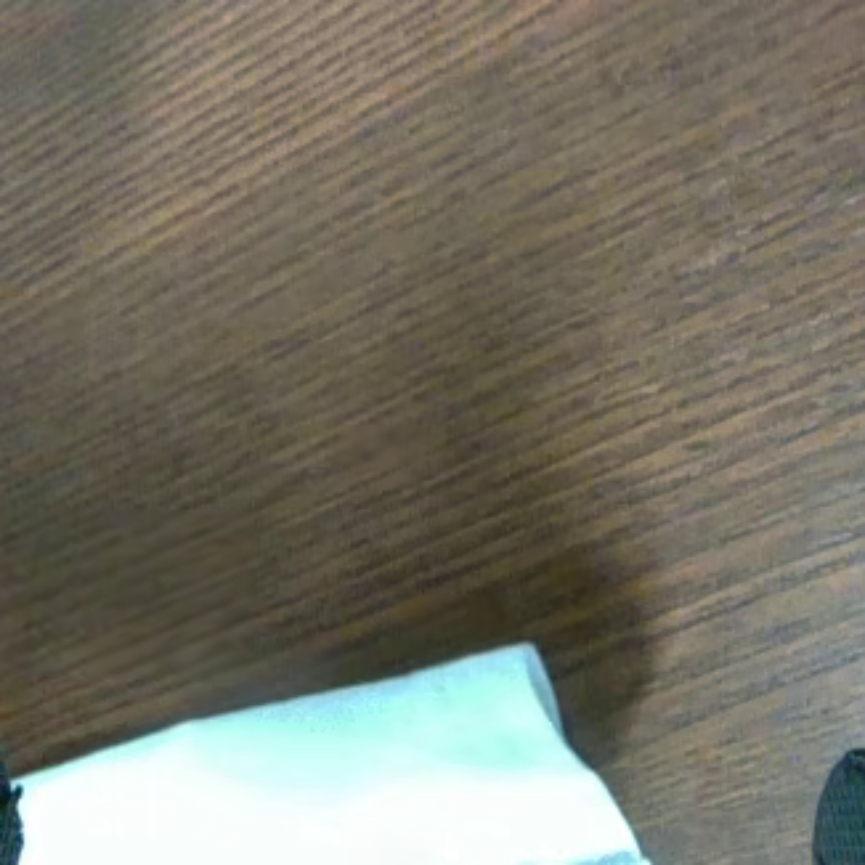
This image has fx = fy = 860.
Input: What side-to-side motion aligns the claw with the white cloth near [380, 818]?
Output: left: 0.6 cm
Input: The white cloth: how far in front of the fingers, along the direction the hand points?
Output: 3.2 cm
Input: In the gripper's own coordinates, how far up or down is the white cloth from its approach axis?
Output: down: 3.8 cm
